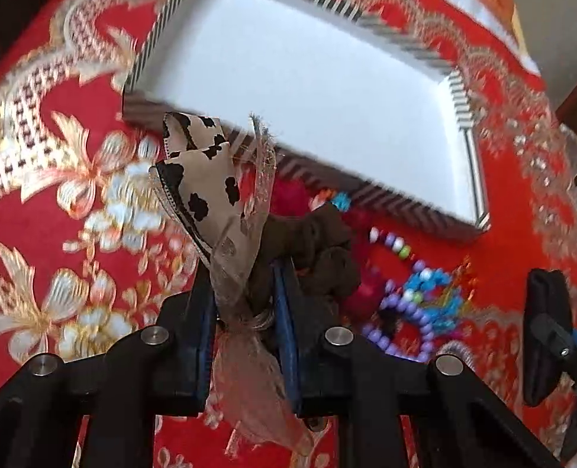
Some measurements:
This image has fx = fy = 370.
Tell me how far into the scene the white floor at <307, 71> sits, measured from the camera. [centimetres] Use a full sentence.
The camera sees the white floor at <307, 71> at a depth of 32.4 centimetres.
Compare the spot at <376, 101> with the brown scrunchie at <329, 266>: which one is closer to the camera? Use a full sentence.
Weighing the spot at <376, 101> against the brown scrunchie at <329, 266> for camera distance, the nearer is the brown scrunchie at <329, 266>.
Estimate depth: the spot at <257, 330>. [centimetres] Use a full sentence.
The estimated depth of the spot at <257, 330> from the camera is 11.7 centimetres.
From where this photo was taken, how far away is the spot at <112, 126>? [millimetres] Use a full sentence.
The range from the camera to the spot at <112, 126> is 230 millimetres.
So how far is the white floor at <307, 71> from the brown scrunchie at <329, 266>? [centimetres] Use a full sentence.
In the real scene, the white floor at <307, 71> and the brown scrunchie at <329, 266> are separated by 24.7 centimetres, point to point.
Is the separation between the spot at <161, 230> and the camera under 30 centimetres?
Yes.
